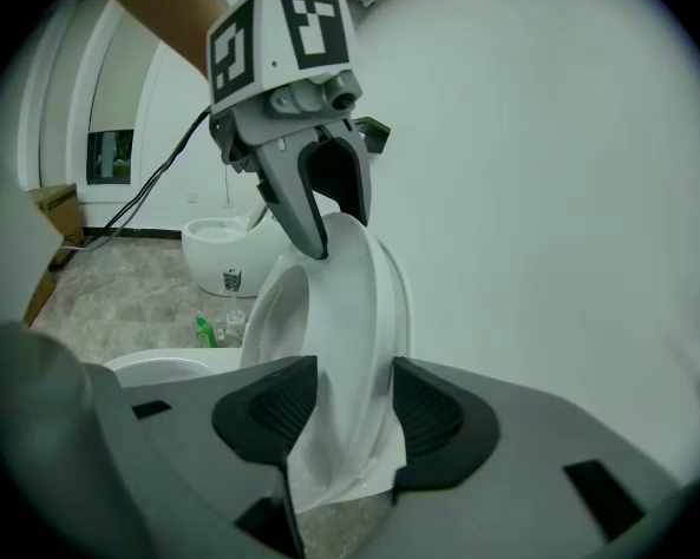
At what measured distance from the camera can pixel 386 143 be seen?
0.545m

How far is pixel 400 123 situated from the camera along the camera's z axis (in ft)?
1.574

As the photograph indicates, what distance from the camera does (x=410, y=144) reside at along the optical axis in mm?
457

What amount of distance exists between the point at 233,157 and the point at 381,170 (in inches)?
23.72

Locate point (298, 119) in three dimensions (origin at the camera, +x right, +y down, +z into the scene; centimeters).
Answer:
(-3.6, -10.7, 9.2)

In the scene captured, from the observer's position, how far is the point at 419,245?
45.7 cm

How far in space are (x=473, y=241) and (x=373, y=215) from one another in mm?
374

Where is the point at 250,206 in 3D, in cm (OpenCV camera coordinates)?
(-94.9, -67.7, 149.8)

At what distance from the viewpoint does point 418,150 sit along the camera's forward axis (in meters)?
0.434

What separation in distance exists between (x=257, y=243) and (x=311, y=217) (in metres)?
0.926

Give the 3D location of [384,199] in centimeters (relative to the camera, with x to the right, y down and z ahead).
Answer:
(11.7, -27.4, 56.9)

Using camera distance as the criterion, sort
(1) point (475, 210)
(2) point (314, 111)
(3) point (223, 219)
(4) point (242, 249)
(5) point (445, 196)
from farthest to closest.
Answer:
(3) point (223, 219) > (4) point (242, 249) > (5) point (445, 196) > (1) point (475, 210) > (2) point (314, 111)

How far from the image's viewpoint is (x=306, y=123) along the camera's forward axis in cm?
9.7

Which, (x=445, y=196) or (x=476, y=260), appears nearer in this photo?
(x=476, y=260)

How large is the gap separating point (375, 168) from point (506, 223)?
1.656ft

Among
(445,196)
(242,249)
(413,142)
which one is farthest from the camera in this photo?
(242,249)

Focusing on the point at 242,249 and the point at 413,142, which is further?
the point at 242,249

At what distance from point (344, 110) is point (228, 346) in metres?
1.090

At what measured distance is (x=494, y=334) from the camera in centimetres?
29.6

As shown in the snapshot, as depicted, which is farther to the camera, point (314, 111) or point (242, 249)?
point (242, 249)

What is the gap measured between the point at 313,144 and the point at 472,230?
0.372 meters

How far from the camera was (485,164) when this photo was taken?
286 millimetres

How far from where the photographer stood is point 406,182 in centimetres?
48.3
